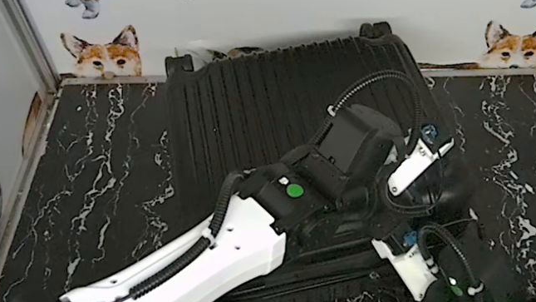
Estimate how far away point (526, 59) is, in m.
1.273
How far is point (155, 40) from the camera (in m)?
1.237
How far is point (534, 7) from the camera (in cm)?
117.8
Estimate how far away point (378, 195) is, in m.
0.660
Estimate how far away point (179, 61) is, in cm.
100.8
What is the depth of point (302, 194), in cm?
56.4
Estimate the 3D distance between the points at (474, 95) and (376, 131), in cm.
68.4
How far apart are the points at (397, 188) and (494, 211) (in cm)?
41.4
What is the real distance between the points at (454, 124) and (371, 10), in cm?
26.3
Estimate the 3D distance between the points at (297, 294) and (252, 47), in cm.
57.4
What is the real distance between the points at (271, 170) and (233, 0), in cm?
65.4
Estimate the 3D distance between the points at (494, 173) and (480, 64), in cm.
28.5
